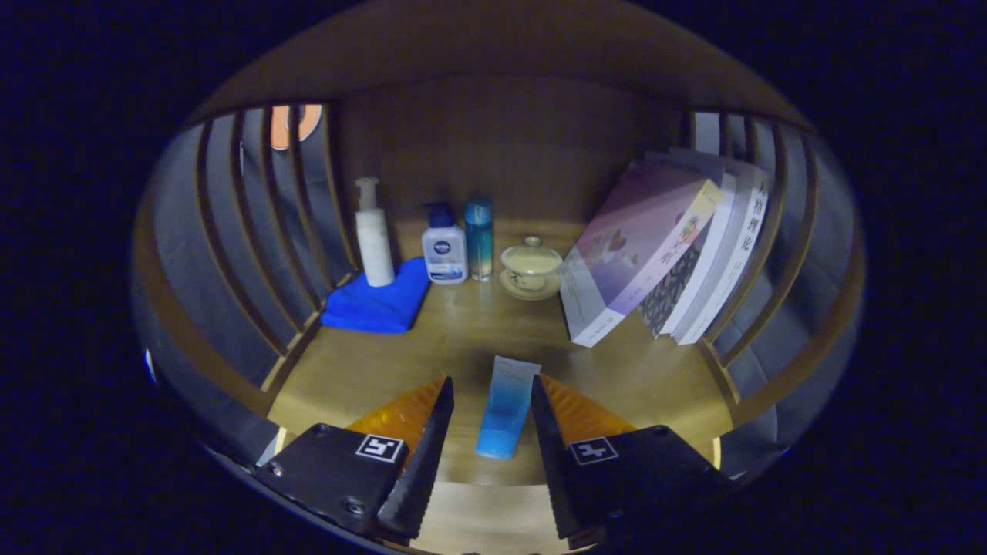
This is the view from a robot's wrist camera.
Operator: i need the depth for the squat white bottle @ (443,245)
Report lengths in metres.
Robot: 0.325 metres
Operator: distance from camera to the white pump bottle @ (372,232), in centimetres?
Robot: 30.8 centimetres
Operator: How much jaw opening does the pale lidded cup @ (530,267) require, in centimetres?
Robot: 7.1 centimetres
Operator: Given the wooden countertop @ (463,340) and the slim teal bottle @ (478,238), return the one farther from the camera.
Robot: the slim teal bottle
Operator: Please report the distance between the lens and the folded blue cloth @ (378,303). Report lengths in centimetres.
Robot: 29.3 centimetres
